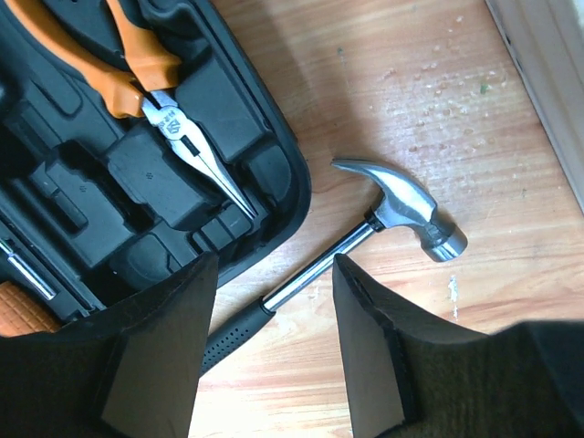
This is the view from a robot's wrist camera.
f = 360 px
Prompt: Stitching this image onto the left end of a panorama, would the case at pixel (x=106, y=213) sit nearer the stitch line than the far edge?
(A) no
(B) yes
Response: A

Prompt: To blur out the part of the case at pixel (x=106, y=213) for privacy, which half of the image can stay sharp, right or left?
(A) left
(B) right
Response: B

